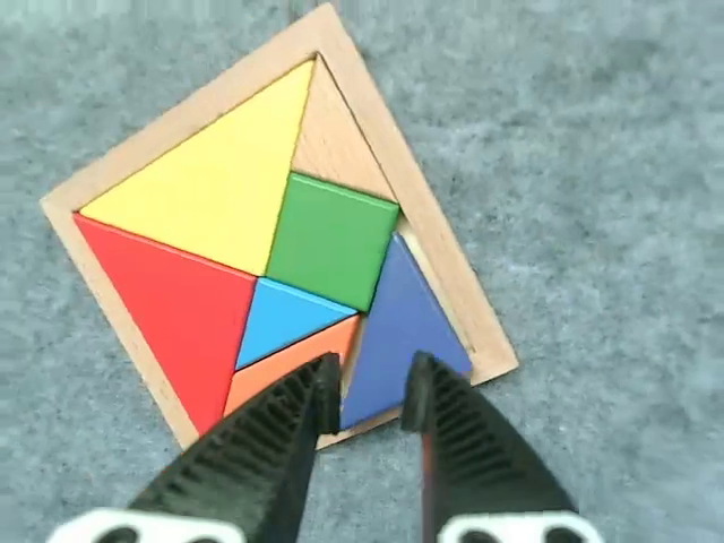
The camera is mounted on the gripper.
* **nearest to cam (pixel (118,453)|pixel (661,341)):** pixel (661,341)
